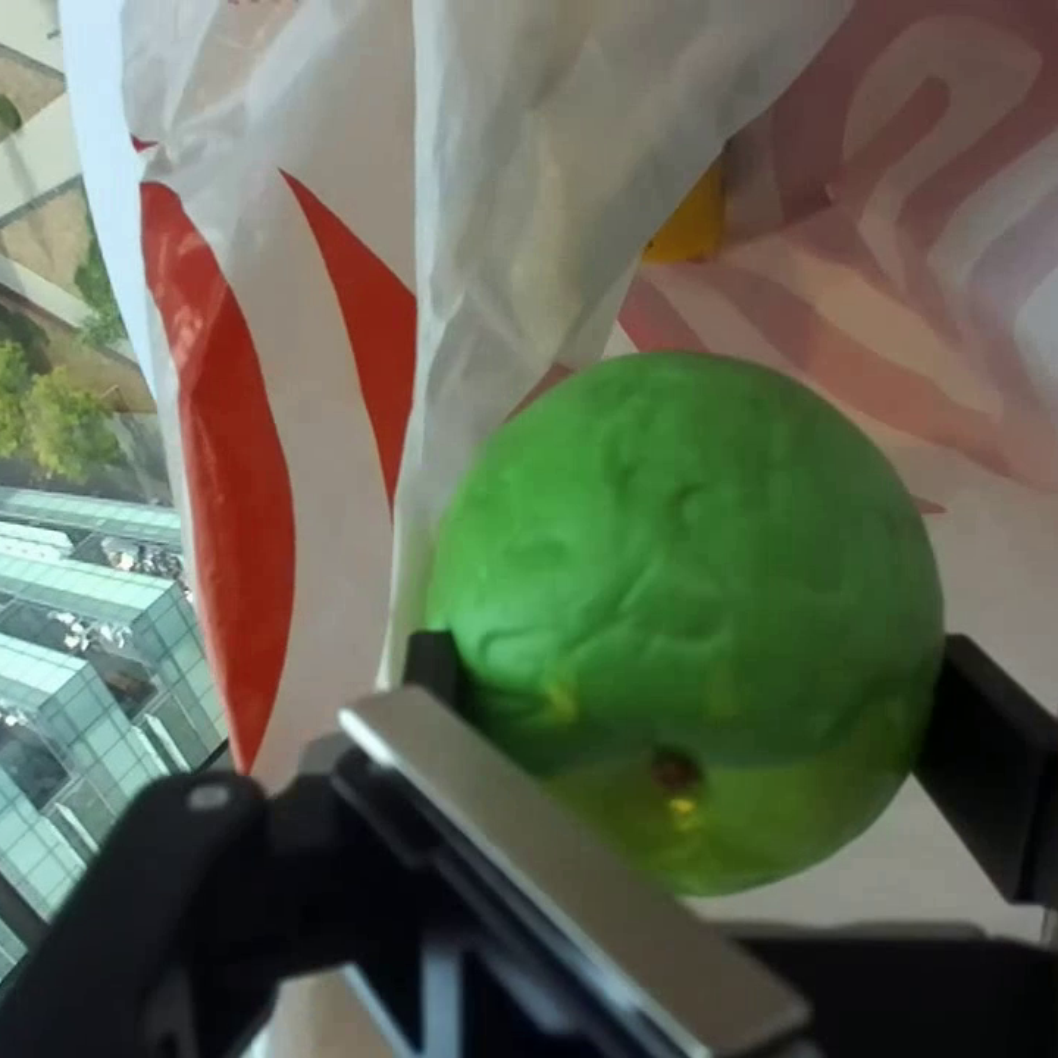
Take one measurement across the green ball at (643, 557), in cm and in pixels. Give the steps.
Real size ≈ 7.1 cm
Endpoints: (497, 432), (903, 781)
Size in pixels = sqrt((903 - 497)^2 + (781 - 432)^2) = 535 px
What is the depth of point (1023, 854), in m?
0.133
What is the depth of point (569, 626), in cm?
13.2
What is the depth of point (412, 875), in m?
0.104
